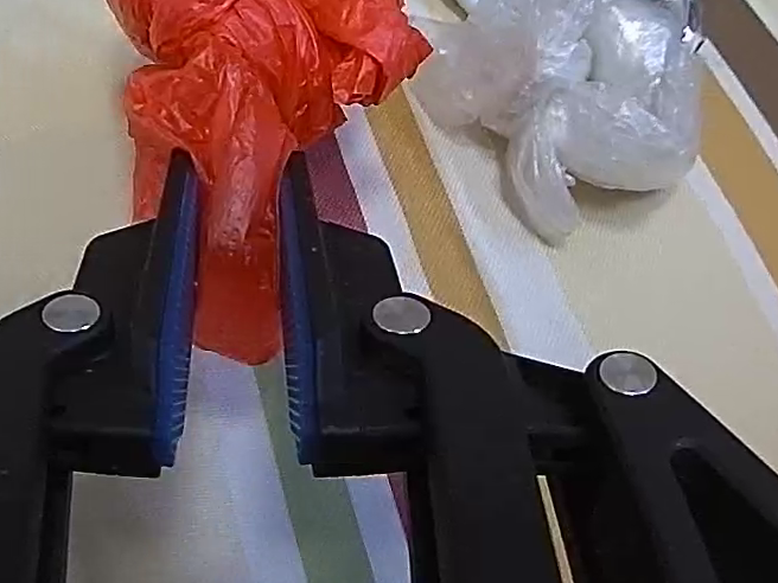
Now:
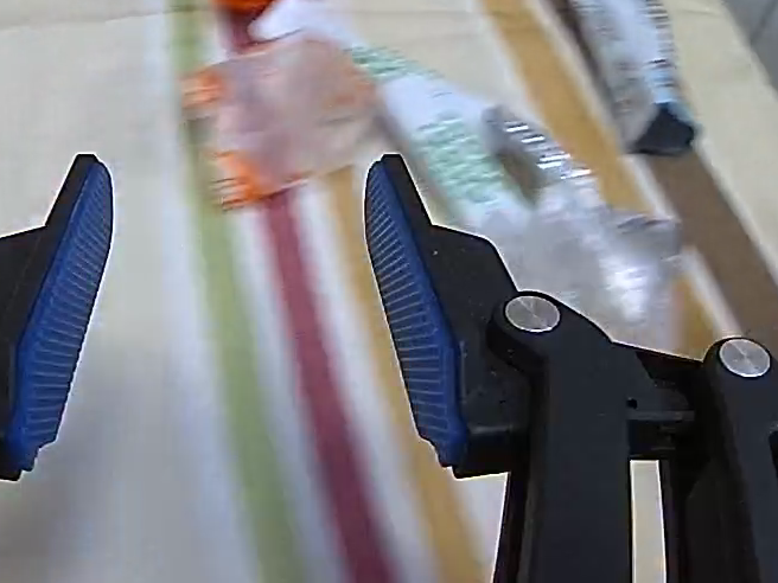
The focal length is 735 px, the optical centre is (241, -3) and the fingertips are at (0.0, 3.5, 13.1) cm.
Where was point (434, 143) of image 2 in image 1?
out of view
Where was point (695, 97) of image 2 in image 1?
out of view
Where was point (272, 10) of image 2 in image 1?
out of view
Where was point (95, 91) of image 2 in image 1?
out of view
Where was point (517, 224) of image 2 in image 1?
out of view
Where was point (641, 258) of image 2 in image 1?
[653, 18]
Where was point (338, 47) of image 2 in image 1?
out of view
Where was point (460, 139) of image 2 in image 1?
out of view
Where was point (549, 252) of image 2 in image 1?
[552, 13]
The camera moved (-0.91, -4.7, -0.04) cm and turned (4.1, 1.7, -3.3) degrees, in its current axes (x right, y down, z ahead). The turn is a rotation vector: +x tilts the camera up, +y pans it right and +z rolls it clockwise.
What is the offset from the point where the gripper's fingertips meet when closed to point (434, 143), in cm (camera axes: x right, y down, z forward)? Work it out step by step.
Same point in image 1: out of view, so can't triangulate
Depth by eye ≈ 21.9 cm
Right of the camera ≈ 6.0 cm
Down from the camera ≈ 4.6 cm
Offset = (right, down, depth) - fingertips = (6.0, 4.6, 21.9) - (0.0, 3.5, 13.1) = (6.0, 1.1, 8.8) cm
Between the fingers? no
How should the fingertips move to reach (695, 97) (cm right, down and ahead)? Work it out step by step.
Same point in image 1: out of view, so can't triangulate
Depth by eye ≈ 25.7 cm
Right of the camera ≈ 18.6 cm
Down from the camera ≈ 4.1 cm
Offset = (right, down, depth) - fingertips = (18.6, 4.1, 25.7) - (0.0, 3.5, 13.1) = (18.6, 0.6, 12.6) cm
Between the fingers? no
